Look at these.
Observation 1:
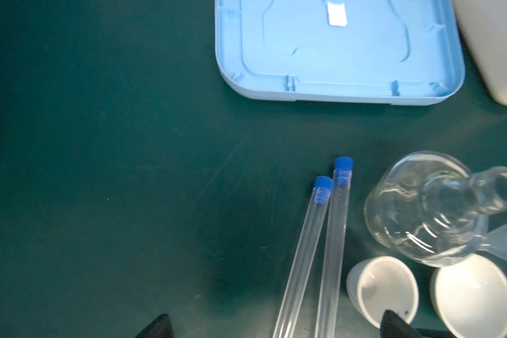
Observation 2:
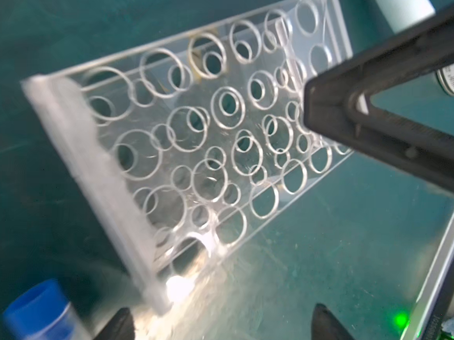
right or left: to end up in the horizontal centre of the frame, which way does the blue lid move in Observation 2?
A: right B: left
A
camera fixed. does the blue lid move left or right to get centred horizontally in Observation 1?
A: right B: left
B
